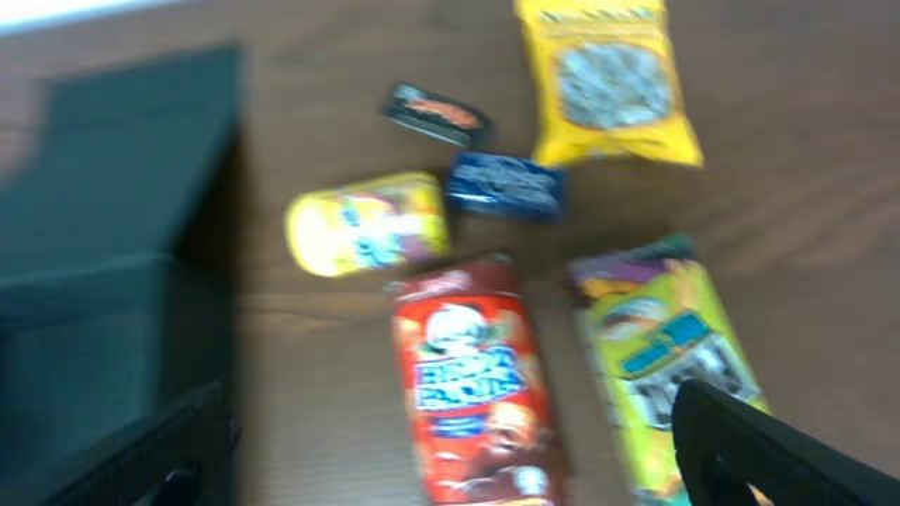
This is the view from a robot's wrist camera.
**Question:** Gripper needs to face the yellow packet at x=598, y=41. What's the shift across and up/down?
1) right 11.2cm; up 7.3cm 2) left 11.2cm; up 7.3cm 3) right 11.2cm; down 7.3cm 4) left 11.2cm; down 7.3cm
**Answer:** 1) right 11.2cm; up 7.3cm

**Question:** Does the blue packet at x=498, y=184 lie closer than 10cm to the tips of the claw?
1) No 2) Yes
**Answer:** 1) No

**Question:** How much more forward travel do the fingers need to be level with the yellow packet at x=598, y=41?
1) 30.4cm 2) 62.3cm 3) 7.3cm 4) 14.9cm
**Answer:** 1) 30.4cm

